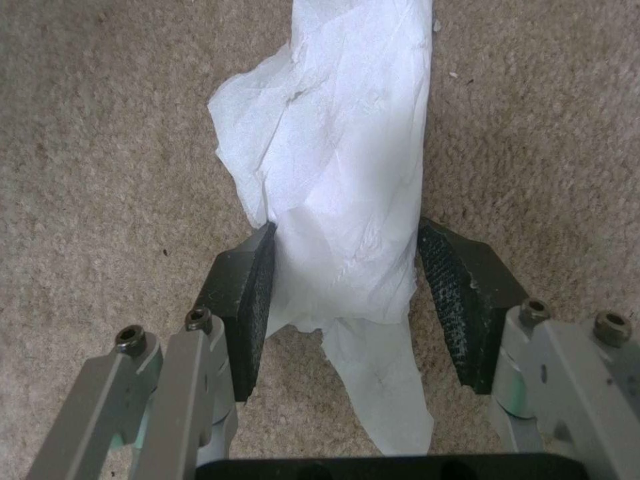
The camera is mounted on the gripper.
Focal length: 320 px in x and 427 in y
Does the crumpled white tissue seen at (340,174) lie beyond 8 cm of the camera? Yes.
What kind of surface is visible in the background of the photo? It is a beige-brown carpet.
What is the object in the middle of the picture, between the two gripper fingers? It is a crumpled white tissue or paper towel.
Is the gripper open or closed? It is open.
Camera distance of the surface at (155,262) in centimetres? About 13.2 cm.
